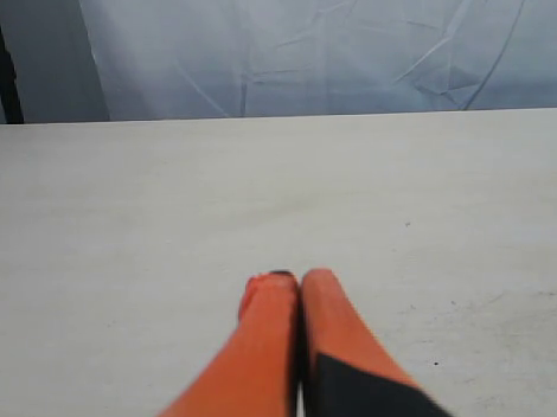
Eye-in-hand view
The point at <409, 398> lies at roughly 7.5 cm from the camera.
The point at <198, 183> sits 57.3 cm from the camera.
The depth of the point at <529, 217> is 48.6 cm.
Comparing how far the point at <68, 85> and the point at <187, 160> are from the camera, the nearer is the point at <187, 160>.
